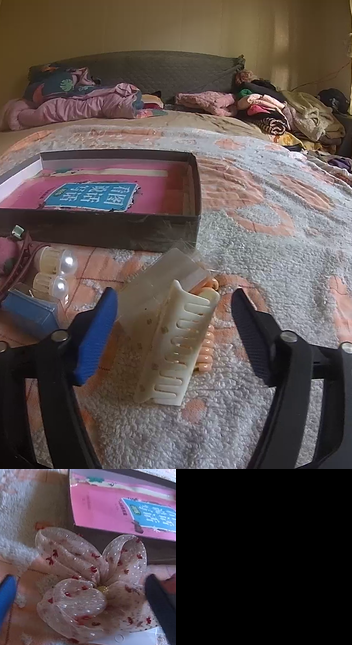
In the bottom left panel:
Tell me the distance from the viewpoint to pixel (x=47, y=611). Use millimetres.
101 mm.

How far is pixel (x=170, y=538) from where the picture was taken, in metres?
0.239 m.

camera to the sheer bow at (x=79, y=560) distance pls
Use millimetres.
125 mm.

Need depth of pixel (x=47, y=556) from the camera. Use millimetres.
124 mm.

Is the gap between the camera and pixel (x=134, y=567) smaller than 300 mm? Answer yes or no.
Yes.

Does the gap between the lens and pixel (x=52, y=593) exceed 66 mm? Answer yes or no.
Yes.

